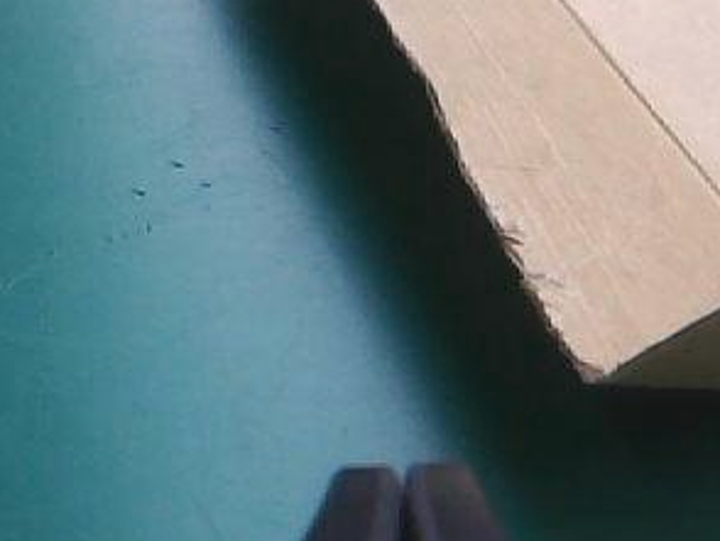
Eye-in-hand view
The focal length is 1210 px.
What's the z-distance of pixel (270, 461) from the camera? In millimeters, please. No need to be exact. -> 250 millimeters or so.
Depth comparison between pixel (260, 483) and pixel (319, 265): which is farther? -> I'd go with pixel (319, 265).
What's the z-distance of pixel (6, 250) from the camera? In millimeters, please. No need to be exact. -> Roughly 284 millimeters from the viewpoint.
What distance separates pixel (155, 324) from the camera? In millimeters, please. No need to be exact. -> It's 271 millimeters away.
Give the depth of pixel (601, 33) relative to the camera. In millimeters, please. No need to be exact. -> Looks like 344 millimeters.
Depth estimate for pixel (226, 495), please. In millimeters, please. No need to be exact. -> Somewhere near 244 millimeters.
